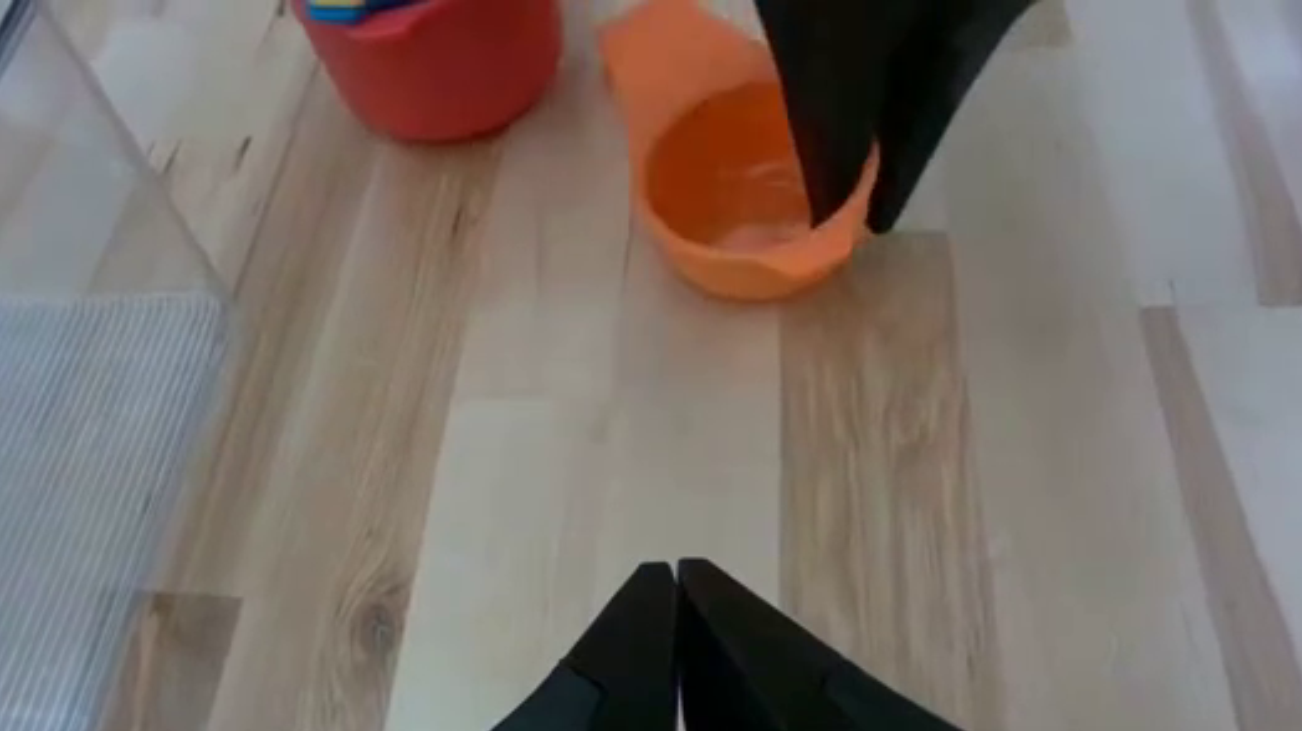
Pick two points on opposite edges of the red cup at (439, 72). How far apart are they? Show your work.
Physical size ~ 6.8 cm
Edges: (329, 72), (555, 72)
Apparent size = 555 - 329 = 226 px
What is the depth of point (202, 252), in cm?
25.3
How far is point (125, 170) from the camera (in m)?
0.28
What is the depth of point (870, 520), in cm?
18.5
